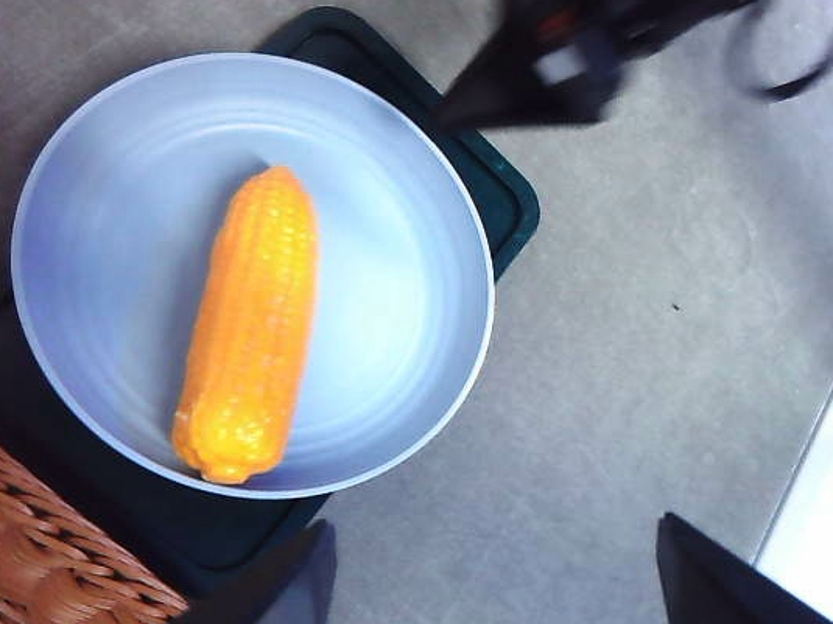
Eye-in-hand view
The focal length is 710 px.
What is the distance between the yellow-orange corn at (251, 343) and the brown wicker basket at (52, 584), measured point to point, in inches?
It comes to 4.4 inches.

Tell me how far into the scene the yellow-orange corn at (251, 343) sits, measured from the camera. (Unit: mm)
Roughly 283 millimetres from the viewpoint.

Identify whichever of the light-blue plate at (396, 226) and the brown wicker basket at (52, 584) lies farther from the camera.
the light-blue plate

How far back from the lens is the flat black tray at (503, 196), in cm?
Around 40.2 centimetres.

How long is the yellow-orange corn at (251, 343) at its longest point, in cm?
Best guess, 13.9 centimetres.

